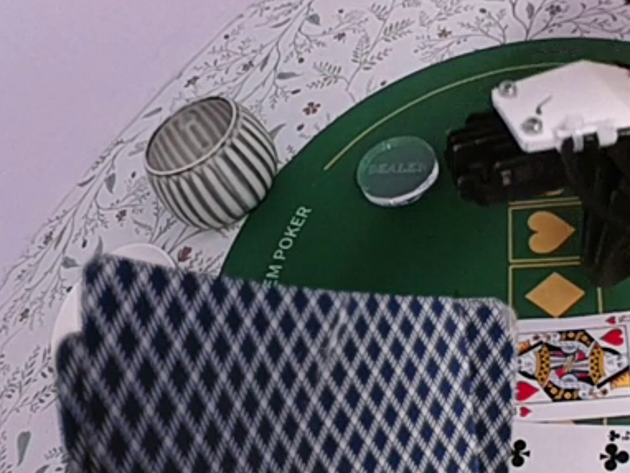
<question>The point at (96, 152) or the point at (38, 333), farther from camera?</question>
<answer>point at (96, 152)</answer>
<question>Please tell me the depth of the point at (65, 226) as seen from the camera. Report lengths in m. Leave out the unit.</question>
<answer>0.564</answer>
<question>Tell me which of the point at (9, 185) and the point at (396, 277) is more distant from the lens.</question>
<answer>point at (9, 185)</answer>
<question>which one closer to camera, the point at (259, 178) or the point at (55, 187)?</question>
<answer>point at (259, 178)</answer>
